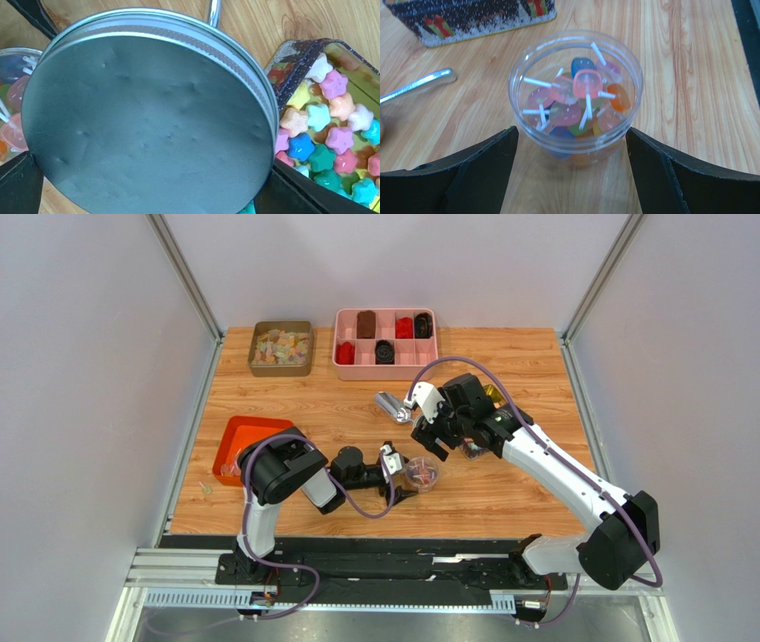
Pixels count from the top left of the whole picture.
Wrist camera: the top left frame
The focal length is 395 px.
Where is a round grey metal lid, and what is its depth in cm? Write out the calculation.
Position in the image: (148, 117)
Opposite edges: (22, 102), (274, 137)
Apparent size = √((274 − 22)² + (137 − 102)²) = 254 px
Real size ≈ 7.7 cm
Distance from the camera = focal length × real size ÷ apparent size = 395 × 7.7 ÷ 254 = 12.0 cm
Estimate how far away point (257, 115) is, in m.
0.109
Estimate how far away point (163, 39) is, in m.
0.102
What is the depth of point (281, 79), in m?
0.289
